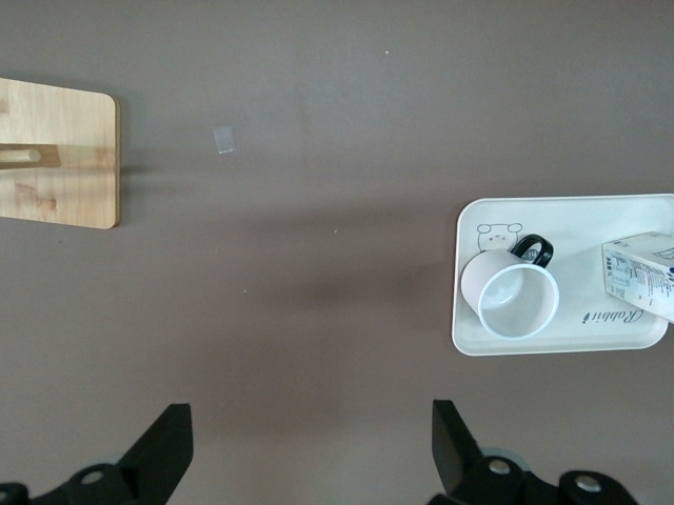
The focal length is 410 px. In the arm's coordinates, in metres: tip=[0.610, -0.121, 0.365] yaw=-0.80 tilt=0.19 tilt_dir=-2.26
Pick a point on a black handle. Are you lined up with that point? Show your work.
Black handle: pixel (530, 241)
Going straight down, the gripper lands at: (325, 226)
Error right in the picture ≈ 0.263 m
Error up in the picture ≈ -0.025 m
Picture right, in the arm's axes = (cos(yaw), sin(yaw)) = (cos(-0.80), sin(-0.80)) = (0.697, -0.717)
Picture up, in the arm's axes = (-sin(yaw), cos(yaw)) = (0.717, 0.697)
Move = error right × picture right + error up × picture up = 0.263 × (0.697, -0.717) + (-0.025) × (0.717, 0.697) = (0.165, -0.206) m
Goal = tip + move = (0.610, -0.121) + (0.165, -0.206) = (0.775, -0.327) m
Length of the move = √(0.165² + (-0.206)²) = 0.264 m
Lined up (within 0.02 m)? 0.264 ≥ 0.02, so no
